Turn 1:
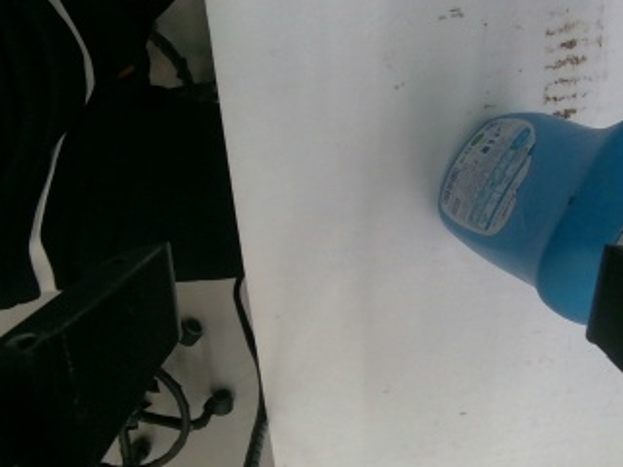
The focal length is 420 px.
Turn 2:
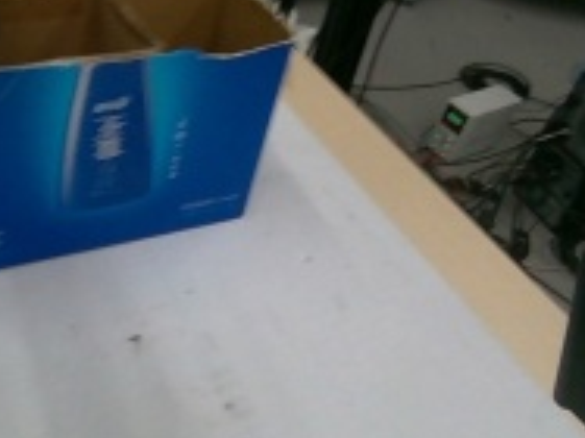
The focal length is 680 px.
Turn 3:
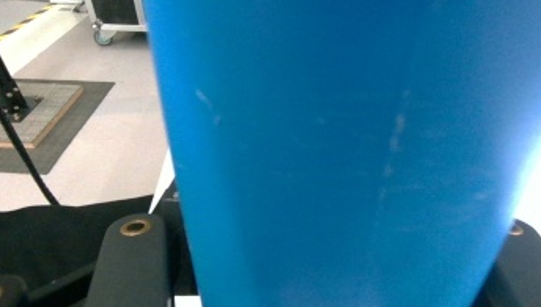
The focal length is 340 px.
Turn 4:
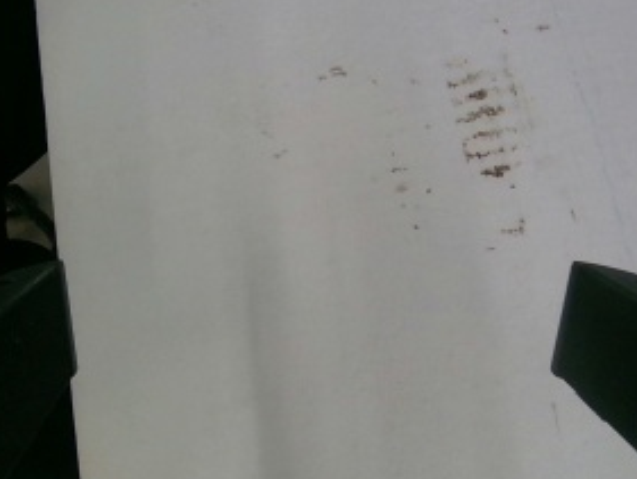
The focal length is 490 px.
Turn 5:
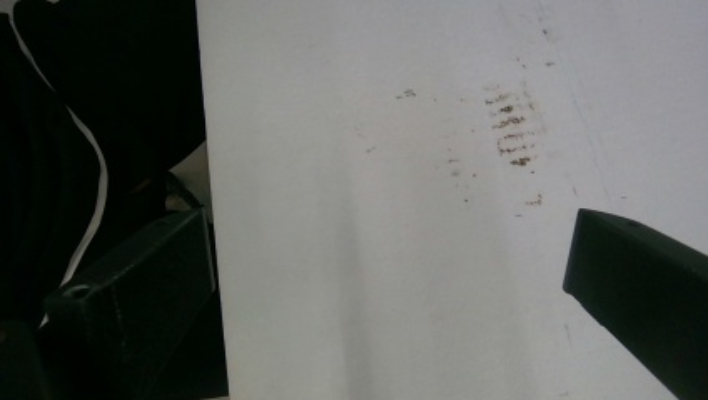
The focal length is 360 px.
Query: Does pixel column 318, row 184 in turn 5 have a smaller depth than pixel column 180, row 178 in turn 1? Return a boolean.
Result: True
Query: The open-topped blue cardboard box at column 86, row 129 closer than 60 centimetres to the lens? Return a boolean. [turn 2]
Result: True
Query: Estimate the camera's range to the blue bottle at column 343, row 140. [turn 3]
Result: 4.1 centimetres
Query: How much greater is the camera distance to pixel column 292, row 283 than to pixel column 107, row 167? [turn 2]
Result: 7.5 centimetres
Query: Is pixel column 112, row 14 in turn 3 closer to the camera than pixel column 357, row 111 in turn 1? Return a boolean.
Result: False
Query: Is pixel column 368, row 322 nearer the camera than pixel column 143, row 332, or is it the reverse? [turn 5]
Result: Pixel column 143, row 332
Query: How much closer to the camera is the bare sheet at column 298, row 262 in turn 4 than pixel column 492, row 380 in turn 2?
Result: 23.2 centimetres
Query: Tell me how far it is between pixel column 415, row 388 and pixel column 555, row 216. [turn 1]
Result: 22.0 centimetres
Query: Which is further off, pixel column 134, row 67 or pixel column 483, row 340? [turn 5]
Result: Pixel column 134, row 67
